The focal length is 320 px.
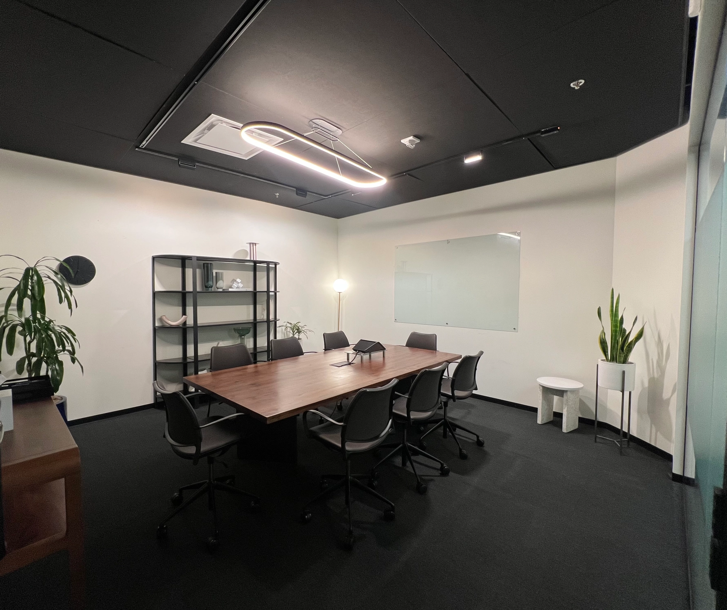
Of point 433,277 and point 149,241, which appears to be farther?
point 433,277

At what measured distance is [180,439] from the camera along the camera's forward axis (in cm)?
211

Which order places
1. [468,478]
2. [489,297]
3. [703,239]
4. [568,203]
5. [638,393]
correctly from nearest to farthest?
[703,239]
[468,478]
[638,393]
[568,203]
[489,297]

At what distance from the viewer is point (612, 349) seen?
322 cm

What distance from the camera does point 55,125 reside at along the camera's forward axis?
2846 mm

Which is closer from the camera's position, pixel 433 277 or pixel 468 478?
pixel 468 478

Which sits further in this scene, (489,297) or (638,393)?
(489,297)

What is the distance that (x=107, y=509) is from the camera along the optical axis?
7.53 ft

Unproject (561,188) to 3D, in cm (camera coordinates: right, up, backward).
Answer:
(244, 144, -397)

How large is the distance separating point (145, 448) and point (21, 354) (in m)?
1.79

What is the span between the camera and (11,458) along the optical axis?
1.31 metres

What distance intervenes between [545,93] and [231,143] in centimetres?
285

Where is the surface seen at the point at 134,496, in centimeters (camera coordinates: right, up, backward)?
(-174, -146, -245)

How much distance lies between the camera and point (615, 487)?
260cm

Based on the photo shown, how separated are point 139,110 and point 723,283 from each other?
3758 mm

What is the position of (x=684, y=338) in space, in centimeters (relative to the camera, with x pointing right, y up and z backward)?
(271, -28, -271)

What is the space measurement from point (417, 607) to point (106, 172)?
519cm

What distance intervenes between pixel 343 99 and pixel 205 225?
3241 millimetres

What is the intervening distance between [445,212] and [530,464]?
3.61 m

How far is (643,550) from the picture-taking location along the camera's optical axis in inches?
77.1

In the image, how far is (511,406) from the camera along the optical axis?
4.42 metres

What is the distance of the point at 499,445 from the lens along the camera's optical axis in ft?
10.8

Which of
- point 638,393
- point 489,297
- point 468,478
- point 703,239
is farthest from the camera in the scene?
point 489,297
